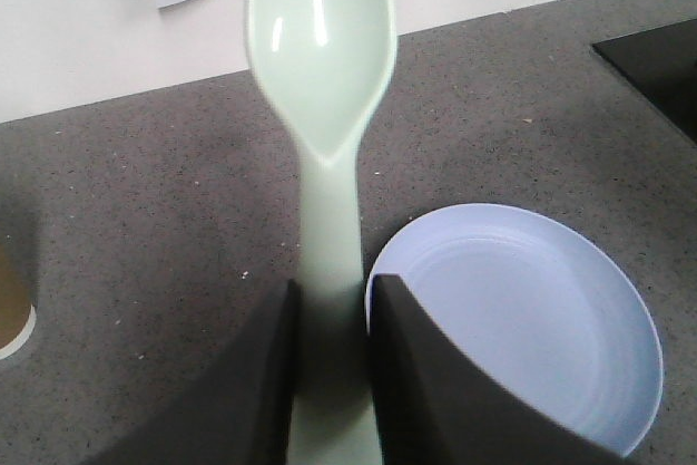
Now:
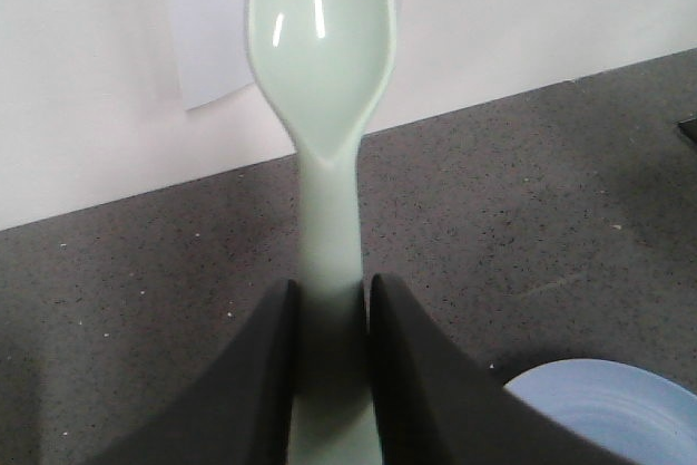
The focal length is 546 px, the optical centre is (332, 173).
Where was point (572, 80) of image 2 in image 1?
[505, 12]
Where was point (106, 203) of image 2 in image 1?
[94, 103]
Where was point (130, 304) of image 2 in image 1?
[114, 175]
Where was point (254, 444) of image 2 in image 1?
on the gripper
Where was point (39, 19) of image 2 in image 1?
out of view
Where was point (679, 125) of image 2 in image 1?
[593, 45]
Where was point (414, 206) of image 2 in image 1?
hidden
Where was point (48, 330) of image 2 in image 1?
[45, 192]
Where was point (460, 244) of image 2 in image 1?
[394, 134]
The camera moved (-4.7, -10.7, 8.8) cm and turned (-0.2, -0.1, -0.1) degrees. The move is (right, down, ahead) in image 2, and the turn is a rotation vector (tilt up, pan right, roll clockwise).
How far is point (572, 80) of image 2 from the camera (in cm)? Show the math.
Same point in image 1: (505, 12)
Lens distortion: small
With the camera's turn undone = (505, 12) rotated by (0.2, 0.1, 0.1) degrees = (507, 10)
Shift in y = 10 - 80 = -70 px
Pixels from centre = 10 - 173 = -163 px
Depth = (focal length * move down - pixels from centre * move ahead) / shift = (546 * (-10.7) - (-163) * 8.8) / (-70) = (-5842.2 - (-1434.4)) / (-70) = -4407.8 / (-70) = 63.0 cm
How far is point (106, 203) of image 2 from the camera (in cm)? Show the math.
Same point in image 1: (94, 103)
Lens distortion: small
With the camera's turn undone = (94, 103) rotated by (0.2, 0.1, 0.1) degrees = (95, 101)
Shift in y = 101 - 203 = -102 px
Pixels from centre = 101 - 173 = -72 px
Depth = (focal length * move down - pixels from centre * move ahead) / shift = (546 * (-10.7) - (-72) * 8.8) / (-102) = (-5842.2 - (-633.6)) / (-102) = -5208.6 / (-102) = 51.1 cm
